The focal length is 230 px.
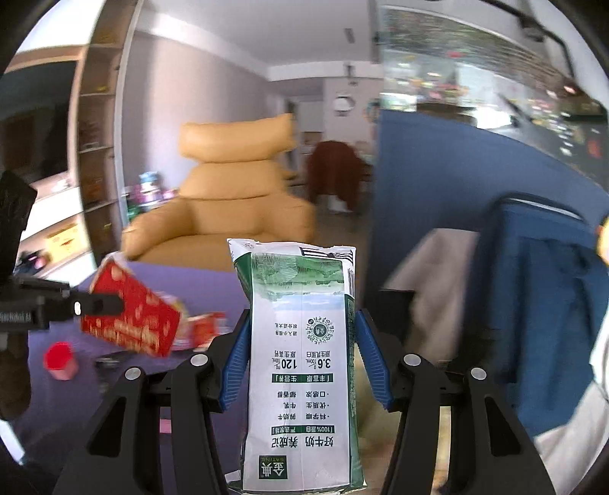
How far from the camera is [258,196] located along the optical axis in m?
1.113

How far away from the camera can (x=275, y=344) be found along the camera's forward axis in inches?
4.06

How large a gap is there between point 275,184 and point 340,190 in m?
1.090

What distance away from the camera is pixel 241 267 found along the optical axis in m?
0.125

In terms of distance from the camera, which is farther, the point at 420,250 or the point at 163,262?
the point at 163,262

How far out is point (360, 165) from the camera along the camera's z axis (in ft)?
6.727

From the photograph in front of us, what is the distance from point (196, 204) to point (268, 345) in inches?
44.49

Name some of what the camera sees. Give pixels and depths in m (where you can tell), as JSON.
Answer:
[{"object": "small red-capped container", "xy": [59, 360]}, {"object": "yellow armchair", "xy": [228, 198], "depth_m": 1.106}]

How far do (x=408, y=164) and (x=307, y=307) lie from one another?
499 millimetres

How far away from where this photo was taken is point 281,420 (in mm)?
84

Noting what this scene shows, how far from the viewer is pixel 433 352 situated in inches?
12.71

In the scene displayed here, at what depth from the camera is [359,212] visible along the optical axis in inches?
125.01

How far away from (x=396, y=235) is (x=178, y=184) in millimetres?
2736

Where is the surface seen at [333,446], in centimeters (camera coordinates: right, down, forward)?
(1.2, 8.2, 7.6)

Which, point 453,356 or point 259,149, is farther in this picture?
point 259,149

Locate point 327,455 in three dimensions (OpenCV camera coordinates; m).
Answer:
(0.009, 0.084, 0.073)

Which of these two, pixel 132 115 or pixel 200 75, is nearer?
pixel 132 115

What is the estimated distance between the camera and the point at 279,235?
78.4 centimetres
